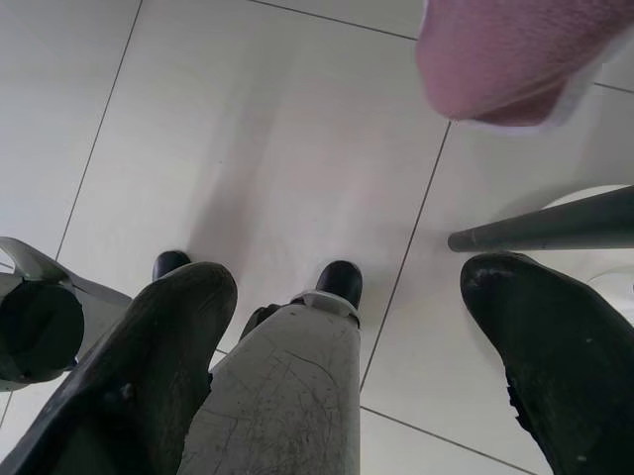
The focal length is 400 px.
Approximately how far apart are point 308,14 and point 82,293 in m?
0.541

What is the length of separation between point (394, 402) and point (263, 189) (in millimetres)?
389

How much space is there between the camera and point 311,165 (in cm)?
63.4

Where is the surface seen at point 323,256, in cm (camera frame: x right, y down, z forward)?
(1.2, 4.1, 62.3)

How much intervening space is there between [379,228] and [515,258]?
529mm

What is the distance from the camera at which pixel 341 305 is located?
1.629 ft

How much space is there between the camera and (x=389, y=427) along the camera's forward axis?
1.996 ft

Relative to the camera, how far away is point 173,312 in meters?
0.074

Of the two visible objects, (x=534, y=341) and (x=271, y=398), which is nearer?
(x=534, y=341)

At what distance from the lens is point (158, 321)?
69mm

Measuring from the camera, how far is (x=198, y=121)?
2.173 feet

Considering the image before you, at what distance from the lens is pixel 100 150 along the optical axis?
26.87 inches

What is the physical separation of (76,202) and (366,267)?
498 mm

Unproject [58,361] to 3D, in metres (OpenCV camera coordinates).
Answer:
(-0.197, 0.101, 0.306)

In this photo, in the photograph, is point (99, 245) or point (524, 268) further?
point (99, 245)

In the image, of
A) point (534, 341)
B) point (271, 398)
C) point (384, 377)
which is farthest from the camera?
point (384, 377)

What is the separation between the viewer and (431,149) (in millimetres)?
614

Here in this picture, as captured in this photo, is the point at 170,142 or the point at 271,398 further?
the point at 170,142

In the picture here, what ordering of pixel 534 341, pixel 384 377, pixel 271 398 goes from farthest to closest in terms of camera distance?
1. pixel 384 377
2. pixel 271 398
3. pixel 534 341

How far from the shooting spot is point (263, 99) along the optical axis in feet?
2.132

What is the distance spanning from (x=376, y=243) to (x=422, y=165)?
138 millimetres

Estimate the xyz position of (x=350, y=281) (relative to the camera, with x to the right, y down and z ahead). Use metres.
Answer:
(0.051, 0.075, 0.594)

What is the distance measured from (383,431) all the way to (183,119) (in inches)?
23.31
